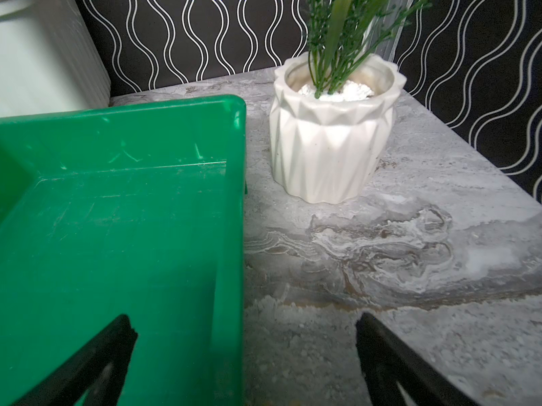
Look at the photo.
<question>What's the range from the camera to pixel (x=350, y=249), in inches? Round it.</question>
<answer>Approximately 7 inches</answer>
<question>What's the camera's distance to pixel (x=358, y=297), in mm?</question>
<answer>Approximately 153 millimetres</answer>
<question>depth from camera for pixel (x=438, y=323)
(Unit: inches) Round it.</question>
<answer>Approximately 6 inches</answer>
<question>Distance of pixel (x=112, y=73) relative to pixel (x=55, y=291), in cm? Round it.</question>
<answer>Approximately 33 centimetres</answer>
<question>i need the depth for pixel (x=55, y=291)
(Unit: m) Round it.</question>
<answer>Approximately 0.15 metres</answer>
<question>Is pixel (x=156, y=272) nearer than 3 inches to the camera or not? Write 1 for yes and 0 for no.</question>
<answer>0</answer>
